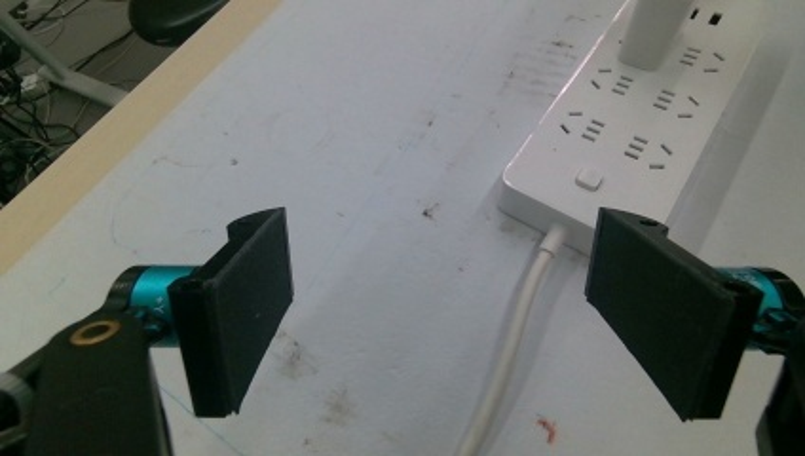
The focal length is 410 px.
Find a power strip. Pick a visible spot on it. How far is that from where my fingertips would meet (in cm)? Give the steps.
Where the fingertips would meet: at (437, 255), depth ≈ 11.4 cm
Power strip: at (614, 147), depth ≈ 23.6 cm
Forward = object depth - fingertip depth = 23.6 - 11.4 = 12.2 cm
Right of the fingertips ≈ 11.2 cm
Down from the fingertips ≈ -5.4 cm
Straight-line distance = √(forward² + right² + down²) = √(12.2² + 11.2² + (-5.4)²) = 17.4 cm
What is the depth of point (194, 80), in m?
0.37
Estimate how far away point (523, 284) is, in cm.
23.5
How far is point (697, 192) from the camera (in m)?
0.25
